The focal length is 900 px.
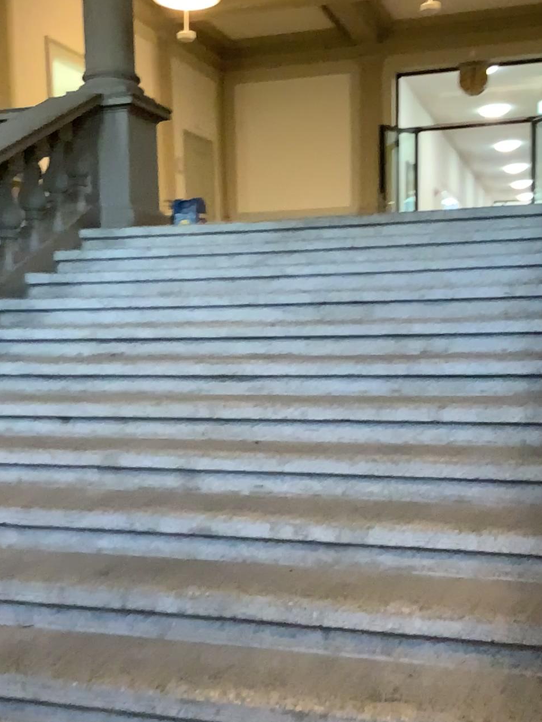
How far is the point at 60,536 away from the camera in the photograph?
10.3ft

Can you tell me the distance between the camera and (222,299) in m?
4.89

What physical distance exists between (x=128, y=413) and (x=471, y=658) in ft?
6.37

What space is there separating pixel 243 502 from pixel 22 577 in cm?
78

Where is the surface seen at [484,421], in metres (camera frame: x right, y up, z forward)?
(0.79, -0.22, 3.33)

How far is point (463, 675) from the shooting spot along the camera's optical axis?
232cm

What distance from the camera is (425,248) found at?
194 inches

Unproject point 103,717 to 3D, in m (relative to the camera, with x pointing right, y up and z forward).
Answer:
(-0.45, -0.96, 2.40)

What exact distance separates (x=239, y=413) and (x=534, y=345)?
4.27ft

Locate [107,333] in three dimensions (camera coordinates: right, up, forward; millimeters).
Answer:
(-847, 145, 4685)

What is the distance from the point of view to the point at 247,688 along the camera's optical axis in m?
2.35

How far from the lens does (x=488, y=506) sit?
293cm

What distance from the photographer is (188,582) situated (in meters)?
2.83

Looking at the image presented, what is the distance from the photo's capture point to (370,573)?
8.98 ft

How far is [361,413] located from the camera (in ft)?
11.6
